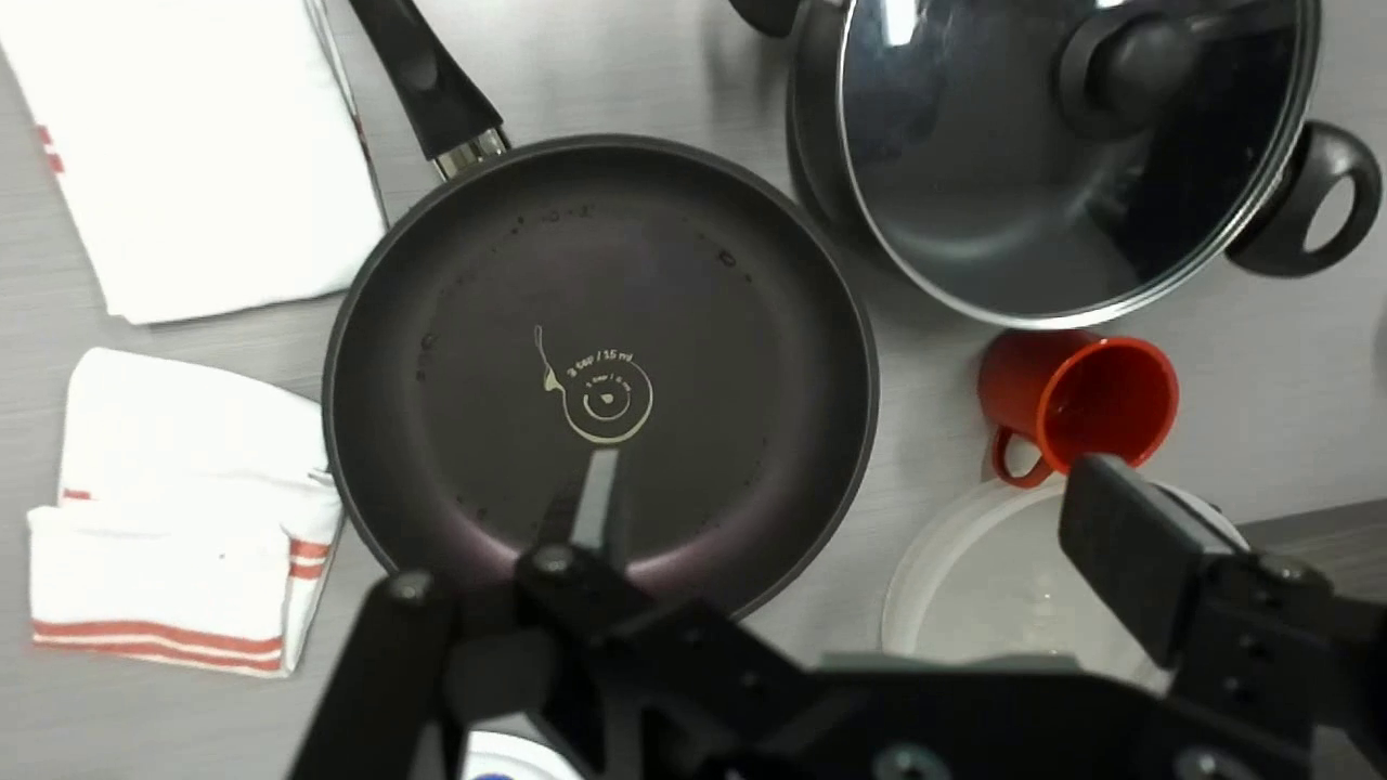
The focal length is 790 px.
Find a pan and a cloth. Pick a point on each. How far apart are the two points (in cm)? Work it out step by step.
Pan: at (599, 304), depth ≈ 48.1 cm
Cloth: at (199, 137), depth ≈ 42.7 cm
Difference in the image plane ≈ 22.4 cm
Depth difference = 48.1 - 42.7 = 5.4 cm
Total distance = sqrt(difference in the image plane^2 + depth difference^2) = sqrt(22.4^2 + 5.4^2) = 23.0 cm
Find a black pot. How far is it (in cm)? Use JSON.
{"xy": [1114, 185], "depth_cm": 46.7}
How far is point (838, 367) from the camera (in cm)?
47.0
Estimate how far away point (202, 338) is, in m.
0.455
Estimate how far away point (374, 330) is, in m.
0.425
